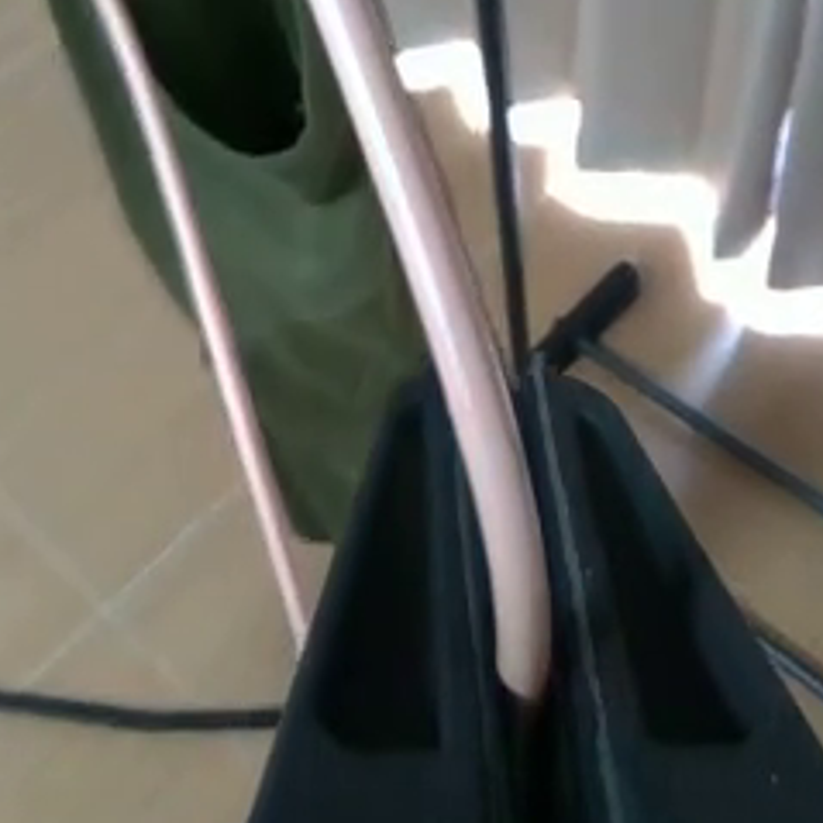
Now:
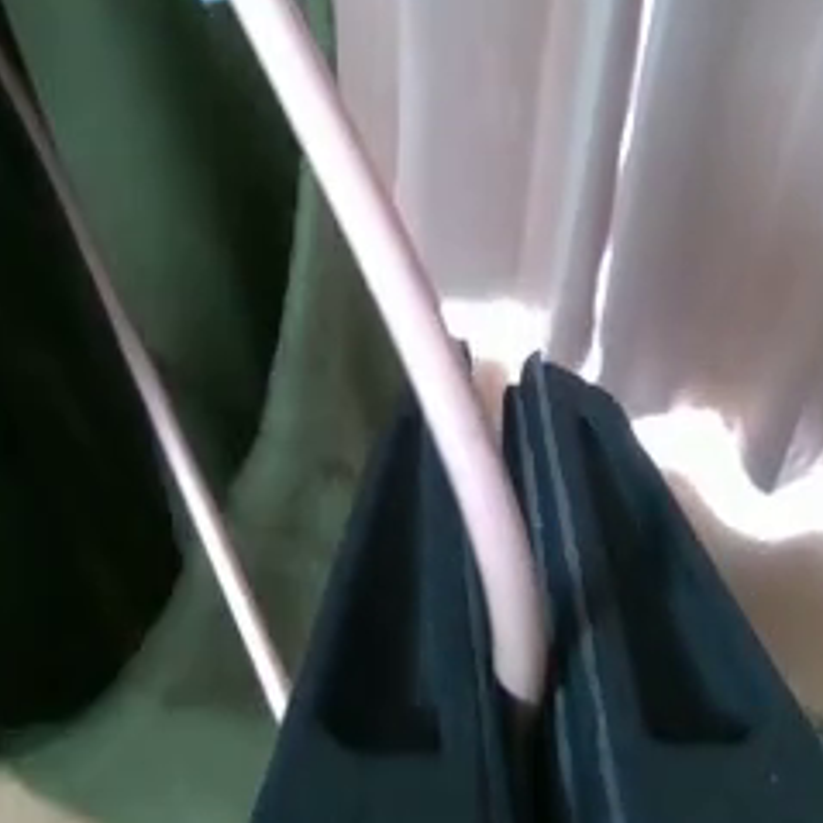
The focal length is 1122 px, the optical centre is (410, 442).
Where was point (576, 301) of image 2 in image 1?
[755, 163]
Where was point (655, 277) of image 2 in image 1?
out of view
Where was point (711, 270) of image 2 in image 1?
out of view
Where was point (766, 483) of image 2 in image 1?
out of view
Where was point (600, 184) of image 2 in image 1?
[782, 39]
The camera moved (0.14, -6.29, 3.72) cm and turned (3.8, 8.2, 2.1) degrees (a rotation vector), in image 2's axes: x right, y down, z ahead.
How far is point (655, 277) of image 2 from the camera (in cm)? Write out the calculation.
In image 1: out of view, so can't triangulate
Estimated depth ≈ 101.4 cm
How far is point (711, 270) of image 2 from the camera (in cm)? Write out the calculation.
In image 1: out of view, so can't triangulate
Estimated depth ≈ 96.9 cm
